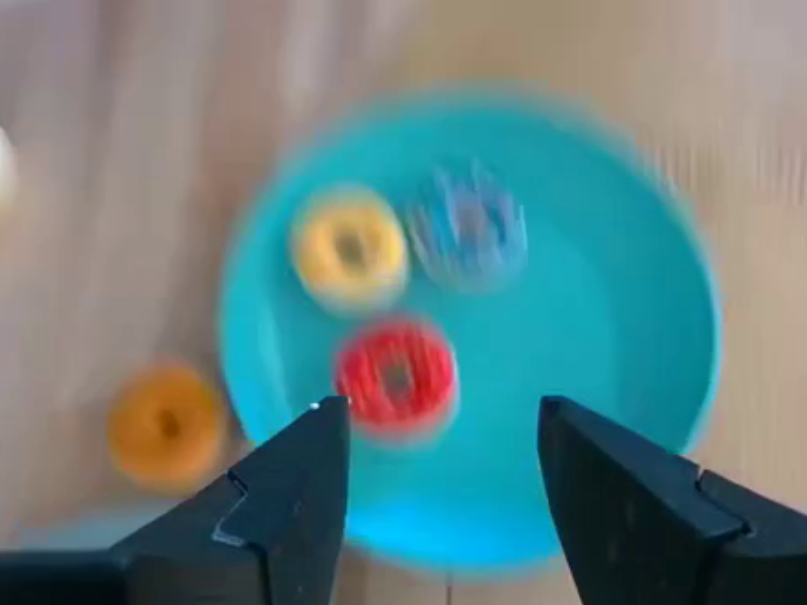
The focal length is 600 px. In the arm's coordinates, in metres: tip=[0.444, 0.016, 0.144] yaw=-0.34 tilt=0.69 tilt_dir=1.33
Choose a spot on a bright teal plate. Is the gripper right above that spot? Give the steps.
Bright teal plate: at (595, 332)
Where the gripper would land: (452, 488)
Error right in the picture ≈ 0.063 m
Error up in the picture ≈ 0.065 m
Picture right, in the arm's axes = (cos(yaw), sin(yaw)) = (cos(-0.34), sin(-0.34)) = (0.943, -0.333)
Picture up, in the arm's axes = (-sin(yaw), cos(yaw)) = (0.333, 0.943)
Move = error right * picture right + error up * picture up = 0.063 * (0.943, -0.333) + 0.065 * (0.333, 0.943) = (0.081, 0.040) m
Goal = tip + move = (0.444, 0.016) + (0.081, 0.040) = (0.525, 0.056) m
Distance to move = sqrt(0.081^2 + 0.040^2) = 0.090 m
Lined up (within 0.02 m)? 0.090 >= 0.02, so no
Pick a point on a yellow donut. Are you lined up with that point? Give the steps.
Yellow donut: at (351, 255)
Where the gripper would land: (452, 488)
Error right in the picture ≈ -0.039 m
Error up in the picture ≈ 0.093 m
Picture right, in the arm's axes = (cos(yaw), sin(yaw)) = (cos(-0.34), sin(-0.34)) = (0.943, -0.333)
Picture up, in the arm's axes = (-sin(yaw), cos(yaw)) = (0.333, 0.943)
Move = error right * picture right + error up * picture up = -0.039 * (0.943, -0.333) + 0.093 * (0.333, 0.943) = (-0.006, 0.101) m
Goal = tip + move = (0.444, 0.016) + (-0.006, 0.101) = (0.438, 0.117) m
Distance to move = sqrt((-0.006)^2 + 0.101^2) = 0.101 m
Lined up (within 0.02 m)? 0.101 >= 0.02, so no
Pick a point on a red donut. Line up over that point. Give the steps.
Red donut: at (395, 363)
Where the gripper would land: (452, 488)
Error right in the picture ≈ -0.021 m
Error up in the picture ≈ 0.048 m
Picture right, in the arm's axes = (cos(yaw), sin(yaw)) = (cos(-0.34), sin(-0.34)) = (0.943, -0.333)
Picture up, in the arm's axes = (-sin(yaw), cos(yaw)) = (0.333, 0.943)
Move = error right * picture right + error up * picture up = -0.021 * (0.943, -0.333) + 0.048 * (0.333, 0.943) = (-0.004, 0.052) m
Goal = tip + move = (0.444, 0.016) + (-0.004, 0.052) = (0.440, 0.068) m
Distance to move = sqrt((-0.004)^2 + 0.052^2) = 0.052 m
Lined up before moving (within 0.02 m)? 0.052 >= 0.02, so no
